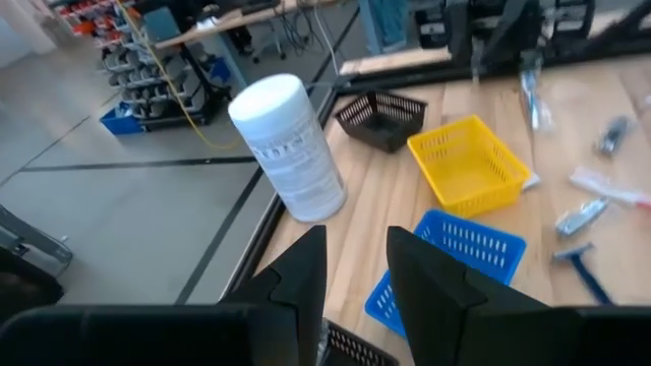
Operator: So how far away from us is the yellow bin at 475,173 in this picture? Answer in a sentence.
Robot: From where the picture was taken, the yellow bin at 475,173 is about 49.5 cm away.
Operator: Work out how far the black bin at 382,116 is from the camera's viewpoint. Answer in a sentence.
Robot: The black bin at 382,116 is at a depth of 68.0 cm.
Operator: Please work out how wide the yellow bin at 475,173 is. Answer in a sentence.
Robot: The real width of the yellow bin at 475,173 is roughly 11.6 cm.
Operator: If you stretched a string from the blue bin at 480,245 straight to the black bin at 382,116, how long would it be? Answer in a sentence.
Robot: The vector from the blue bin at 480,245 to the black bin at 382,116 has a length of 37.0 cm.
